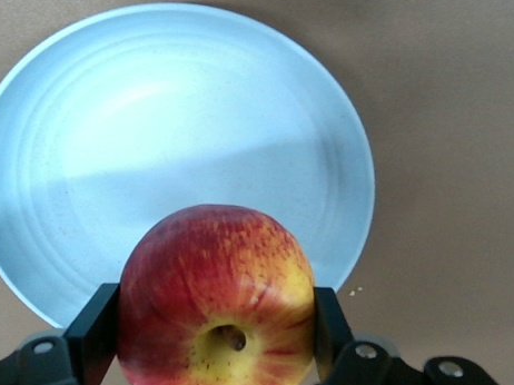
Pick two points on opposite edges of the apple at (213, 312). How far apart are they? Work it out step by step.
Real size ≈ 6.4 cm
Edge pixels: (119, 312), (314, 312)
Size in pixels = 314 - 119 = 195 px
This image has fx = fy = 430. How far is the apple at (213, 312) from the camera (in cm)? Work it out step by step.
Depth = focal length × real size / size in pixels = 430 × 6.4 / 195 = 14.1 cm
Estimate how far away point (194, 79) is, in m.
0.215
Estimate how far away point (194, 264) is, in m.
0.131
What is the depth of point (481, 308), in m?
0.284
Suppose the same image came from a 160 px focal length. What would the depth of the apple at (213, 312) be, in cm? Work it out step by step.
Depth = focal length × real size / size in pixels = 160 × 6.4 / 195 = 5.3 cm
